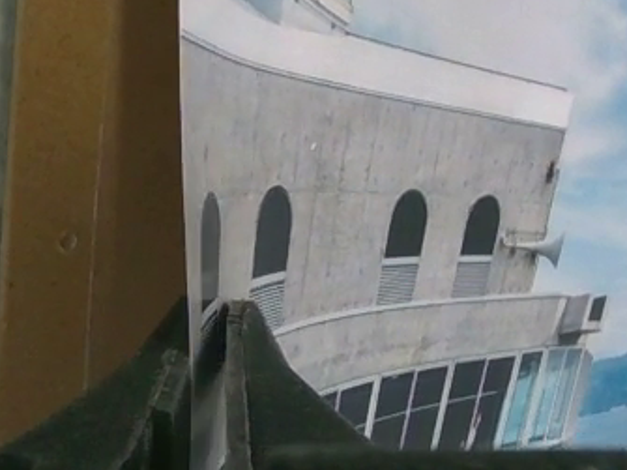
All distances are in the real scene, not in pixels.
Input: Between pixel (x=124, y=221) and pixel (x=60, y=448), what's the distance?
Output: It's about 82 millimetres.
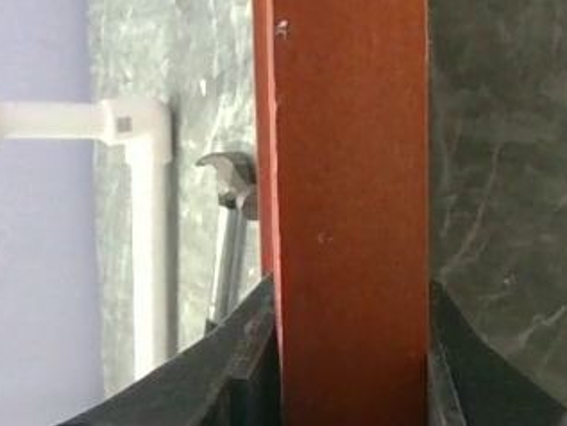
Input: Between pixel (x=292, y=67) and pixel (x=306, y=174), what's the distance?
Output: It's about 13 millimetres.
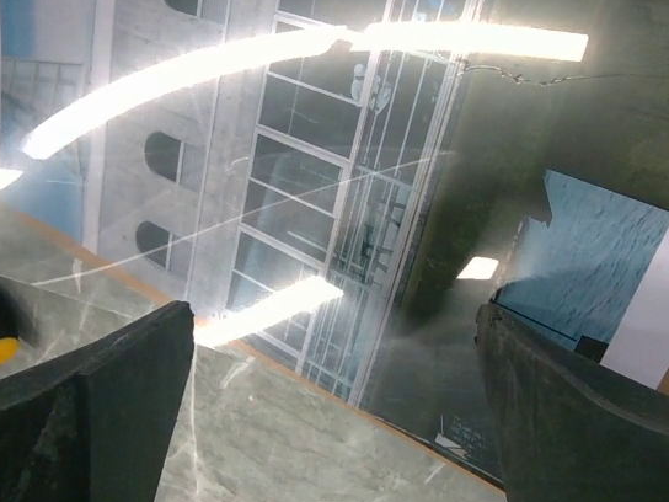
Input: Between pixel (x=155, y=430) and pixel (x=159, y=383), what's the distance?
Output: It's about 10 millimetres.
